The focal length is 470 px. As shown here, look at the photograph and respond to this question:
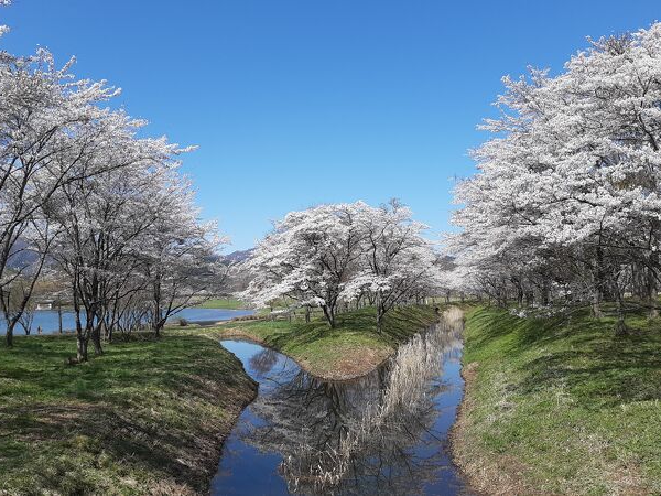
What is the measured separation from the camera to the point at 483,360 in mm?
36123

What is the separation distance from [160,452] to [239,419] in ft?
33.6

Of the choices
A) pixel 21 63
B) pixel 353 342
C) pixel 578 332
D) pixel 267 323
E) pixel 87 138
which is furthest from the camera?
pixel 267 323

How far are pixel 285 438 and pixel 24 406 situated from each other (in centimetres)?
1238

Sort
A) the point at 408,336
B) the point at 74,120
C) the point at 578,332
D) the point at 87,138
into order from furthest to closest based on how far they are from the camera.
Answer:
the point at 408,336, the point at 578,332, the point at 87,138, the point at 74,120

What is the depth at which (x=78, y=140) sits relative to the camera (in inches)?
915

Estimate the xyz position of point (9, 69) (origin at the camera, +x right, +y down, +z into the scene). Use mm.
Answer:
(-10791, -5977, 15661)

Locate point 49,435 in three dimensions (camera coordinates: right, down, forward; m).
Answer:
(-9.24, 6.16, 15.30)

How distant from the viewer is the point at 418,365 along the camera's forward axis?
35.1m

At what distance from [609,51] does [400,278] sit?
1133 inches

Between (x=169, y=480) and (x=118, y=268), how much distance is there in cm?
2158

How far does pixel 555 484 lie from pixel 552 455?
155 centimetres

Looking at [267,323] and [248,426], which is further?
[267,323]

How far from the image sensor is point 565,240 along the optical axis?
60.3 feet

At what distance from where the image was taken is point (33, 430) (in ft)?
50.6

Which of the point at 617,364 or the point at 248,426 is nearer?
the point at 617,364

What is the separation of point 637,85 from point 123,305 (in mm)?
61217

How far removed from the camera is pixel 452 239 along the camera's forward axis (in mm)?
58945

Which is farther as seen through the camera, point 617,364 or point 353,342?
point 353,342

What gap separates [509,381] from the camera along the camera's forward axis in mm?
25290

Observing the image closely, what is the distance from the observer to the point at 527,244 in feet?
98.8

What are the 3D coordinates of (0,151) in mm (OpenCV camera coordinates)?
(-12909, -3771, 18234)

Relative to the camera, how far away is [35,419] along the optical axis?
54.0ft
